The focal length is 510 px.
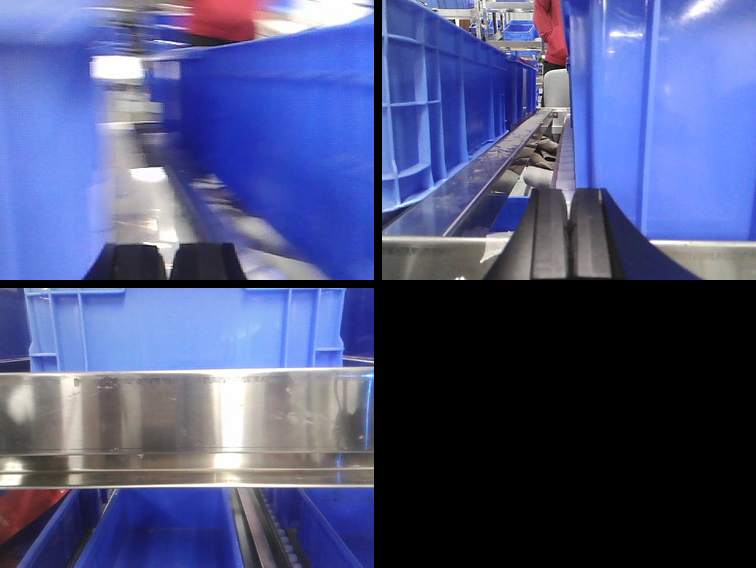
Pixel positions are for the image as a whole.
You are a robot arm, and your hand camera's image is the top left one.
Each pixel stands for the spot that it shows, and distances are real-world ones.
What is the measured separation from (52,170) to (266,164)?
0.250 m

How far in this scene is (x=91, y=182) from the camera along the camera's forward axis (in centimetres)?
23.1

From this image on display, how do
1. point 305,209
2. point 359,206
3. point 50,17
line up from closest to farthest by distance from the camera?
point 50,17 < point 359,206 < point 305,209

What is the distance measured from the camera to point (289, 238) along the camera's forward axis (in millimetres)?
395

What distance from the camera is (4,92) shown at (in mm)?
205

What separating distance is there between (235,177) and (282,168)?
129 mm

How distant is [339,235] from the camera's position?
316 mm

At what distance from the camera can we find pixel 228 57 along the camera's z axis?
527 mm

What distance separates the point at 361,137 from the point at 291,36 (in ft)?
0.356

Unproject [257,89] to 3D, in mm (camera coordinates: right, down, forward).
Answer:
(61, -45, 447)

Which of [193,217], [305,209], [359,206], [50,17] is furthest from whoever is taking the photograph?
[193,217]

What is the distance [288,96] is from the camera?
1.234ft

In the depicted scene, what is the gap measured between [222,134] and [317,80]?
0.809 ft

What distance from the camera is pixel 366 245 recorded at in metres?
0.288

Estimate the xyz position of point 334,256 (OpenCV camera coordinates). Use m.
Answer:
(0.092, 0.073, 0.324)

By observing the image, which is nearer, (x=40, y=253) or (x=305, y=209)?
(x=40, y=253)

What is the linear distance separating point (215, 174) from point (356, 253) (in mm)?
311

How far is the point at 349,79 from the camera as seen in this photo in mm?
289

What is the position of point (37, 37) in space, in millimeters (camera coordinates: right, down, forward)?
(-59, -41, 197)

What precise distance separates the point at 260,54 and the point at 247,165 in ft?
0.373

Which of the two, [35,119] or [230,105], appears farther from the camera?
[230,105]

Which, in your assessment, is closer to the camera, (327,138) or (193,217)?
(327,138)

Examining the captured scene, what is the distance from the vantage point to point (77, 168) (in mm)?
225
